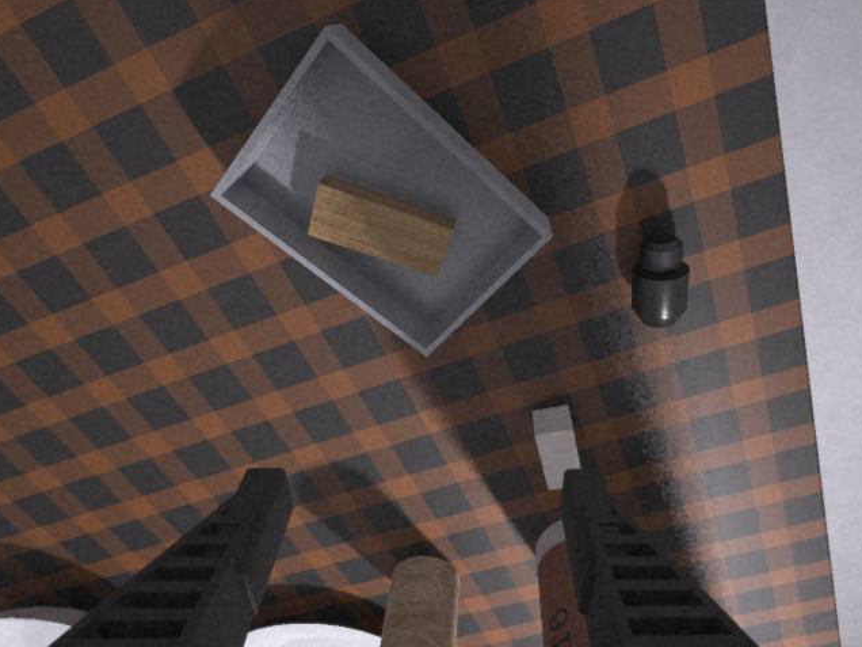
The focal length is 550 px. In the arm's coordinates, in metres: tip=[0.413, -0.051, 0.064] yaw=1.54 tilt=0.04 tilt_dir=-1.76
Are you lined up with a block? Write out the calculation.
Block: at (380, 225)
Spot straight below the gripper: (454, 287)
Error right in the picture ≈ -0.029 m
Error up in the picture ≈ 0.034 m
Picture right, in the arm's axes = (cos(yaw), sin(yaw)) = (cos(1.54), sin(1.54)) = (0.031, 1.000)
Picture up, in the arm's axes = (-sin(yaw), cos(yaw)) = (-1.000, 0.031)
Move = error right × picture right + error up × picture up = -0.029 × (0.031, 1.000) + 0.034 × (-1.000, 0.031) = (-0.035, -0.028) m
Goal = tip + move = (0.413, -0.051) + (-0.035, -0.028) = (0.378, -0.079) m
Distance to move = √((-0.035)² + (-0.028)²) = 0.045 m
Lined up (within 0.02 m)? 0.045 ≥ 0.02, so no
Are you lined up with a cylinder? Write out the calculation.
Cylinder: at (422, 604)
Spot straight below the gripper: (454, 287)
Error right in the picture ≈ -0.018 m
Error up in the picture ≈ -0.194 m
Picture right, in the arm's axes = (cos(yaw), sin(yaw)) = (cos(1.54), sin(1.54)) = (0.031, 1.000)
Picture up, in the arm's axes = (-sin(yaw), cos(yaw)) = (-1.000, 0.031)
Move = error right × picture right + error up × picture up = -0.018 × (0.031, 1.000) + (-0.194) × (-1.000, 0.031) = (0.193, -0.024) m
Goal = tip + move = (0.413, -0.051) + (0.193, -0.024) = (0.606, -0.075) m
Distance to move = √(0.193² + (-0.024)²) = 0.194 m
Lined up (within 0.02 m)? 0.194 ≥ 0.02, so no
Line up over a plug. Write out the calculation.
Plug: at (660, 281)
Spot straight below the gripper: (454, 287)
Error right in the picture ≈ 0.088 m
Error up in the picture ≈ 0.016 m
Picture right, in the arm's axes = (cos(yaw), sin(yaw)) = (cos(1.54), sin(1.54)) = (0.031, 1.000)
Picture up, in the arm's axes = (-sin(yaw), cos(yaw)) = (-1.000, 0.031)
Move = error right × picture right + error up × picture up = 0.088 × (0.031, 1.000) + 0.016 × (-1.000, 0.031) = (-0.013, 0.088) m
Goal = tip + move = (0.413, -0.051) + (-0.013, 0.088) = (0.400, 0.037) m
Distance to move = √((-0.013)² + 0.088²) = 0.089 m
Lined up already (within 0.02 m)? 0.089 ≥ 0.02, so no
